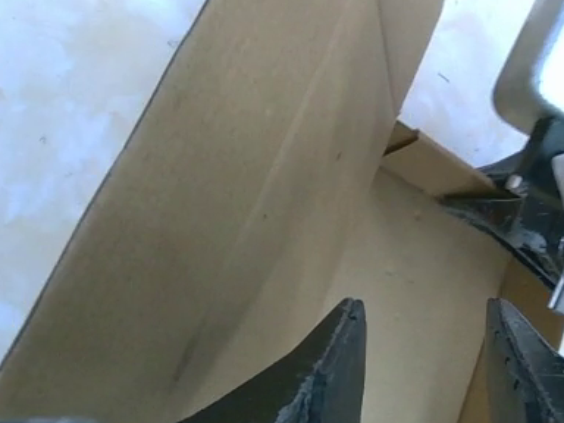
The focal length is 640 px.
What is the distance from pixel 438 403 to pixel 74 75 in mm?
203

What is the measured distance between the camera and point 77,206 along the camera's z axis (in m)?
0.26

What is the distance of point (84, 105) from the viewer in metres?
0.27

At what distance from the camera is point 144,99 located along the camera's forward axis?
27.4cm

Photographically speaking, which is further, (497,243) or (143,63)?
(497,243)

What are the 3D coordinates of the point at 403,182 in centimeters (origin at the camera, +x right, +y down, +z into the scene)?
(5.8, -1.4, 29.8)

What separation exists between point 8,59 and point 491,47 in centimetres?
22.0

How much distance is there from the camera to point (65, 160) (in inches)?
10.34

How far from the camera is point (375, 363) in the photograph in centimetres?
27.7

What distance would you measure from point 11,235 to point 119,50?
83 millimetres

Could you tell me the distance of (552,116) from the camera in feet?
0.42

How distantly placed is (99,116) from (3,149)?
1.36 inches

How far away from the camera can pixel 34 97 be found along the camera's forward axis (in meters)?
0.26

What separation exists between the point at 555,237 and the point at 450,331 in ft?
0.41

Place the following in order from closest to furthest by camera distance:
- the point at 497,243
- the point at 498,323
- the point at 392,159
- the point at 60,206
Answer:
1. the point at 498,323
2. the point at 60,206
3. the point at 392,159
4. the point at 497,243

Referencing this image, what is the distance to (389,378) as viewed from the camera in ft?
0.91

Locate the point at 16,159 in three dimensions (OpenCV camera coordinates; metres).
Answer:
(-0.094, -0.019, 0.258)

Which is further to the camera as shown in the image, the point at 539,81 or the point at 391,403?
the point at 391,403

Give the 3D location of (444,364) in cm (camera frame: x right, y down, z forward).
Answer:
(7.5, 7.2, 28.7)

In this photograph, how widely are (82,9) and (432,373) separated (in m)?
0.21

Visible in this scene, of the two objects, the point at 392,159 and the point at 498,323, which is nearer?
the point at 498,323

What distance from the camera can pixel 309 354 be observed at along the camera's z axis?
0.11m

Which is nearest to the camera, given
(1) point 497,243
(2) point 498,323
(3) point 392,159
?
(2) point 498,323
